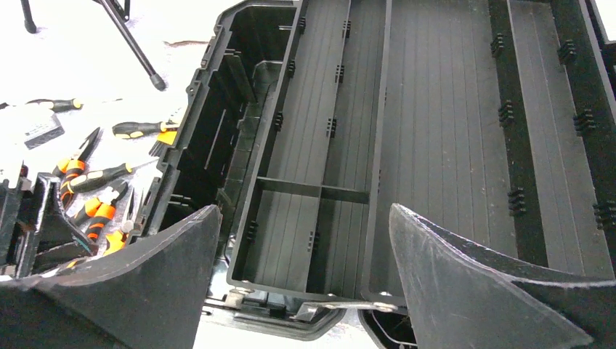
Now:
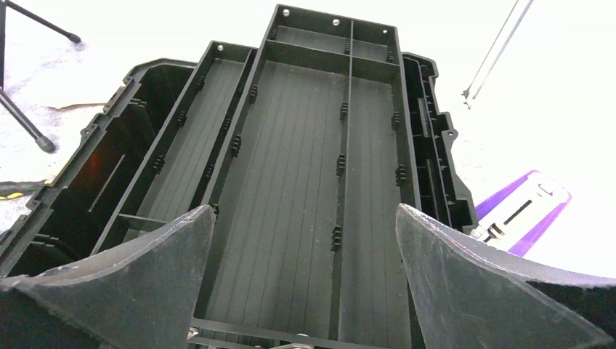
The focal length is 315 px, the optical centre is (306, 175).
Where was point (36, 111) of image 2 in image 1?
[153, 45]
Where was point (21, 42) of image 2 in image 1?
out of view
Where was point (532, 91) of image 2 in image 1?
out of view
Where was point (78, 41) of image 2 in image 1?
out of view
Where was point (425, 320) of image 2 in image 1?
on the gripper
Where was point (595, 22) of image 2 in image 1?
out of view
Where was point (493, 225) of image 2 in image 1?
out of view
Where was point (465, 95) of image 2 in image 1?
out of view
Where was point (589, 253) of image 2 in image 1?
out of view
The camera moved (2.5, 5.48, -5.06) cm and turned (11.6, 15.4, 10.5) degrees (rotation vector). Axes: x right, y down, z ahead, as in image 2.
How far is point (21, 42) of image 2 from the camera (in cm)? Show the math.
Same point in image 1: out of view, so can't triangulate
Depth by eye ≈ 70.0 cm
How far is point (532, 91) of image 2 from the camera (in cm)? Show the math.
Same point in image 1: out of view, so can't triangulate
Depth by eye ≈ 51.3 cm
